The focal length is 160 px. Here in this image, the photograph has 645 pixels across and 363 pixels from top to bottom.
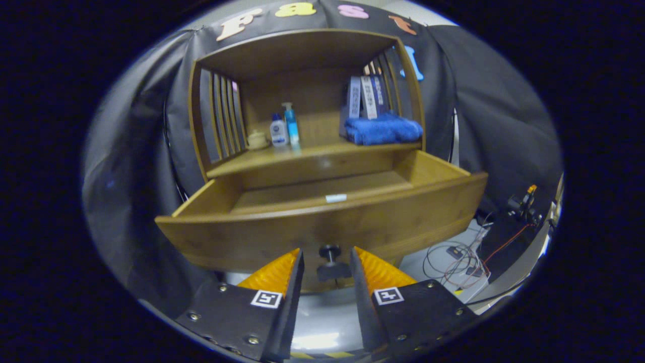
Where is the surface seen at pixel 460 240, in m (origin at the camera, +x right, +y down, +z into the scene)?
(0.845, 0.382, 0.735)

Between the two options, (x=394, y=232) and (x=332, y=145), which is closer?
(x=394, y=232)

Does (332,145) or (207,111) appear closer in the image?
(332,145)

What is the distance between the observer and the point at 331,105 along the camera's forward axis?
0.61m

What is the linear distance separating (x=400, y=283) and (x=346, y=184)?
0.37 m

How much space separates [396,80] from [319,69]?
0.36 metres

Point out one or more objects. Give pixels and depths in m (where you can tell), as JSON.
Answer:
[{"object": "countertop", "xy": [323, 150], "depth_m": 0.355}, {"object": "folded blue towel", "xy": [384, 128], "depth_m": 0.324}, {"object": "small cream jar", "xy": [257, 139], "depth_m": 0.540}, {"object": "wooden drawer", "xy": [281, 235]}, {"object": "blue pump bottle", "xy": [291, 124], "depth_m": 0.558}]

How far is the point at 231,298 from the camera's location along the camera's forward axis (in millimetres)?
52

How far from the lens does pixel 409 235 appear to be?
0.20m

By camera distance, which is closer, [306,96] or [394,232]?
[394,232]

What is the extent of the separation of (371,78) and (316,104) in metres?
0.26

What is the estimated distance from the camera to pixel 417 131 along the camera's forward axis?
321 millimetres

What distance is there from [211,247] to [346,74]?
0.79 metres

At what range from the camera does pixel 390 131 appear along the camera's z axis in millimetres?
322

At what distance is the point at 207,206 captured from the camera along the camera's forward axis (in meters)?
0.28

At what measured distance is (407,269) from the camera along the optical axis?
0.67 metres

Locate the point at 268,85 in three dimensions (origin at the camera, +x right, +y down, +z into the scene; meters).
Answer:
(-0.242, -0.486, 0.523)

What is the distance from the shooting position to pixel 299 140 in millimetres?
607
